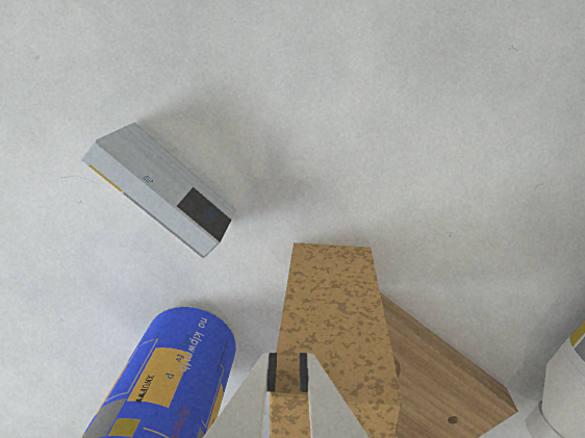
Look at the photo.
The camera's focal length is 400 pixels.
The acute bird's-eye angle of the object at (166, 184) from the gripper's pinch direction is 43 degrees.
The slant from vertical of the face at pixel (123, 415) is 0 degrees.
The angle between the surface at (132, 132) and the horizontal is 90 degrees.
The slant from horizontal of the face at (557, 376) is 89 degrees.
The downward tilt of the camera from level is 65 degrees.
